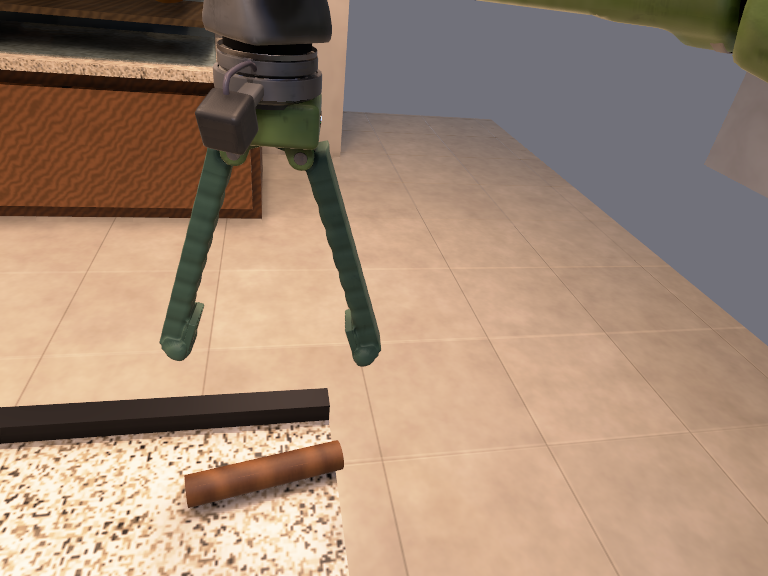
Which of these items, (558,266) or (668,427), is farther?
(558,266)

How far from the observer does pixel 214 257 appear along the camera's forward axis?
8.681 feet

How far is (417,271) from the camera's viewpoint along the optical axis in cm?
274.0

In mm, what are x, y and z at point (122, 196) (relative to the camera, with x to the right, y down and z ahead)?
(-1421, -497, 2794)

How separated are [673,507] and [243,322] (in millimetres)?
1741

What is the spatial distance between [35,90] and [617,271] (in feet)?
10.383

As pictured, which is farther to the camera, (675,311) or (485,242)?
(485,242)

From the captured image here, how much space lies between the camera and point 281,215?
10.250 ft

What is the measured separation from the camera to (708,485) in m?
1.756

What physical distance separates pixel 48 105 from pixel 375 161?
2237 mm

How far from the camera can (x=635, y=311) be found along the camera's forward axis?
103.65 inches

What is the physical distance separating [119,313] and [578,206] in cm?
306.0

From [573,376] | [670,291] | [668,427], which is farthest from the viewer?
[670,291]

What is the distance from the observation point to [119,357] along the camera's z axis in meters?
1.975

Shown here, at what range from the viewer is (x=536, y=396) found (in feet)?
6.673

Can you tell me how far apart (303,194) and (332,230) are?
311.9 centimetres

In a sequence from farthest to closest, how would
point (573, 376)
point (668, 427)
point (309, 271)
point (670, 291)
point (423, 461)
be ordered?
point (670, 291) > point (309, 271) > point (573, 376) > point (668, 427) > point (423, 461)

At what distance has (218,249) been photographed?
271.6 cm

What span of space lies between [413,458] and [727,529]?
1007 mm

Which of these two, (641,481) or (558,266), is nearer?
(641,481)

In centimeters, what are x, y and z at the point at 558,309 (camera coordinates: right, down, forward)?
(87.4, 10.8, 257.4)

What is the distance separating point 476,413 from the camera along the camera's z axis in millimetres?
1924

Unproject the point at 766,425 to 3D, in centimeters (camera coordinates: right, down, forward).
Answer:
(151.2, 54.4, 203.2)
